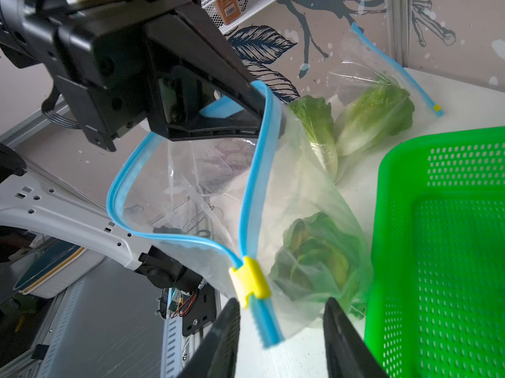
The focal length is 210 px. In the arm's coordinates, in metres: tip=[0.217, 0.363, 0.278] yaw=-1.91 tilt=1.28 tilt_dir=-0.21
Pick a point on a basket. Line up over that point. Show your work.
Basket: at (474, 301)
Spot straight below the gripper: (280, 307)
Gap right in the image ≈ 0.161 m
Gap up in the image ≈ 0.067 m
Image right, in the arm's axes = (cos(yaw), sin(yaw)) = (cos(-1.91), sin(-1.91)) = (-0.333, -0.943)
Image up, in the arm's axes = (-sin(yaw), cos(yaw)) = (0.943, -0.333)
Move = gap right × image right + gap up × image up = 0.161 × (-0.333, -0.943) + 0.067 × (0.943, -0.333) = (0.010, -0.174) m
Goal = tip + move = (0.217, 0.363) + (0.010, -0.174) = (0.227, 0.189) m
Distance to move = √(0.010² + (-0.174)²) = 0.174 m
Already lined up (within 0.02 m)? 0.174 ≥ 0.02, so no
